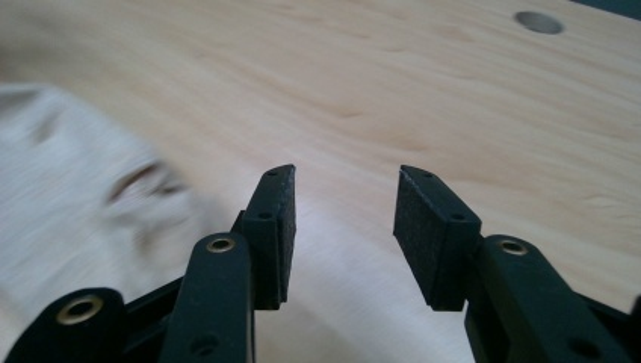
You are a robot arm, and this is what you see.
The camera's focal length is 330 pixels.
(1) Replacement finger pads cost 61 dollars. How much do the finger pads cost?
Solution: They cost 61 dollars.
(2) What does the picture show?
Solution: A black gripper is open above a pale wooden surface, with a whitish cloth off to the left.
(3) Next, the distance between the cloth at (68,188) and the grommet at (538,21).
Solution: Around 17.1 inches, point to point.
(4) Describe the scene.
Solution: Two black gripper fingers reach in from the bottom of the view, held apart over a light wooden surface. A blurry, pale cloth with a brownish mark lies on the left. A round, greyish fitting or hole is set in the surface near the top right.
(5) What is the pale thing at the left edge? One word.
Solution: Cloth
